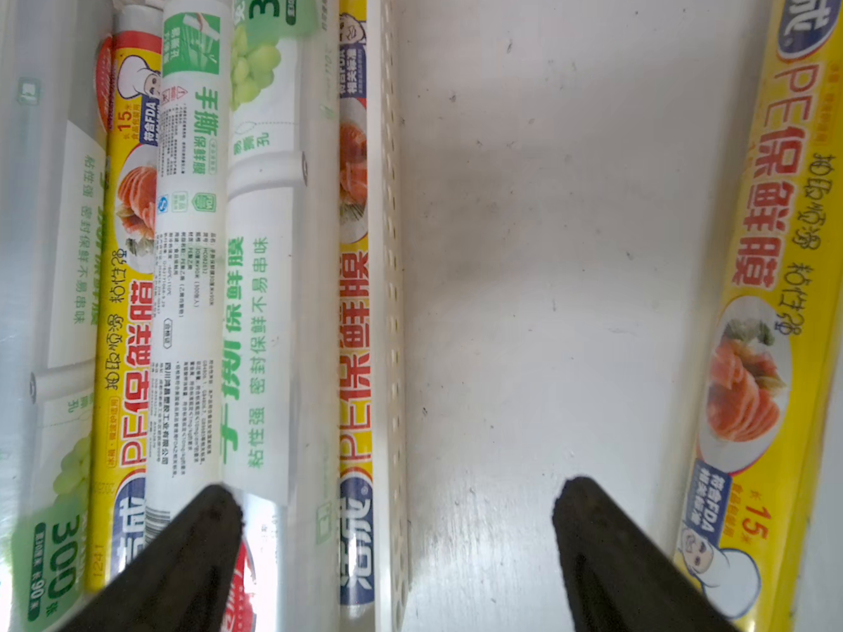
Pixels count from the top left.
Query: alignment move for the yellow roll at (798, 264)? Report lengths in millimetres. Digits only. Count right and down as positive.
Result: [165, -14]
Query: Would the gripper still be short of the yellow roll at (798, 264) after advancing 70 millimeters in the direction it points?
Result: yes
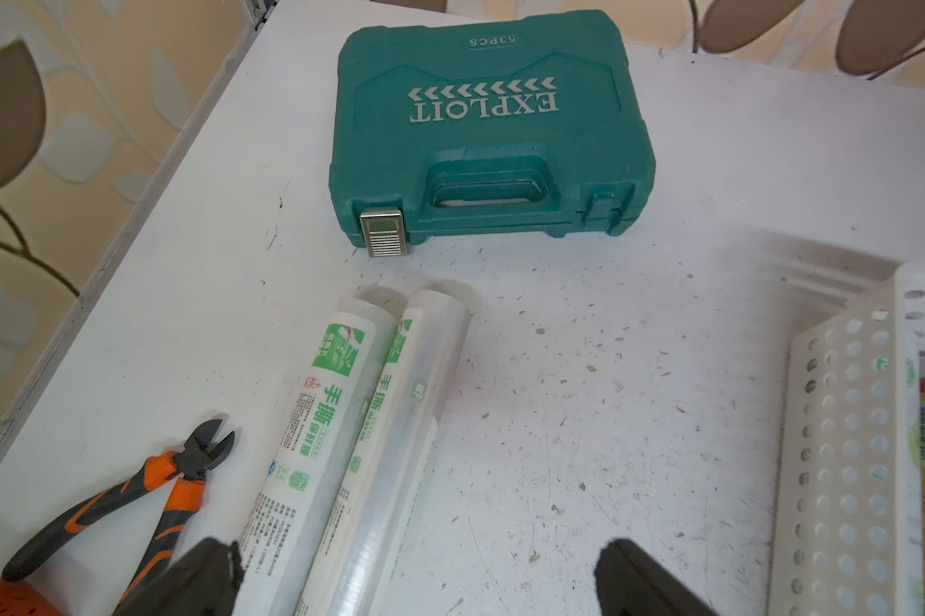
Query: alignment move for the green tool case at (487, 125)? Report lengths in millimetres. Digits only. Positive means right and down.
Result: [55, -94]
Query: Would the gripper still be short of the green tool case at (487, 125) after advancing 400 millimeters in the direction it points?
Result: no
